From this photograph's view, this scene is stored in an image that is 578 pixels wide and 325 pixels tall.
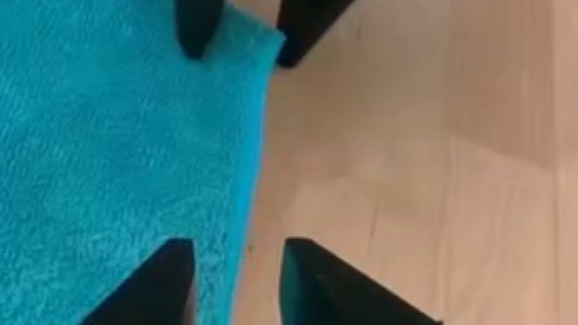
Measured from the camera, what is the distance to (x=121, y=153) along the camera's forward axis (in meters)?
0.208

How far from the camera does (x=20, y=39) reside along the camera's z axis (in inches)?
8.41

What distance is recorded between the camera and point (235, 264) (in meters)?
0.204

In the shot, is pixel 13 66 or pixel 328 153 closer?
pixel 13 66

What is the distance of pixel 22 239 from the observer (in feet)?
0.603

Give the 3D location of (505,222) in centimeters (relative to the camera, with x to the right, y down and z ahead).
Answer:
(7.2, 2.1, 25.0)

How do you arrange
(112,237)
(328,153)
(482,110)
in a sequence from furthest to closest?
(482,110) → (328,153) → (112,237)

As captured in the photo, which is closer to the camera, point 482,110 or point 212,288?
point 212,288

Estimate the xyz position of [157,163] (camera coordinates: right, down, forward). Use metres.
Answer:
(-0.042, 0.000, 0.210)

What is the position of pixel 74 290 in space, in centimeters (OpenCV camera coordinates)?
(-5.9, 3.5, 18.3)

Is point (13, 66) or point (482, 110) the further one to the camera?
point (482, 110)

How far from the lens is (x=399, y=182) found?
24.2 cm

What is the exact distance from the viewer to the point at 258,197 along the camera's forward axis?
0.220 m

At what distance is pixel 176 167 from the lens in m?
0.212

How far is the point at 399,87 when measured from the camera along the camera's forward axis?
26.4 cm

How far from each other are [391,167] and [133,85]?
9.3 cm

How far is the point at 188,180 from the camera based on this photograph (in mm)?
212

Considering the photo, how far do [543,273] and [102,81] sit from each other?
0.526 ft

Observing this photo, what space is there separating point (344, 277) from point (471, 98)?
0.194m

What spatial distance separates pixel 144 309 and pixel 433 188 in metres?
0.181

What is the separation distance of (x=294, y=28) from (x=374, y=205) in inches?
2.68

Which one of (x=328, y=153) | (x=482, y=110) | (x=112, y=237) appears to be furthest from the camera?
(x=482, y=110)

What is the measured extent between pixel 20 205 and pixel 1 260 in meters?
0.017
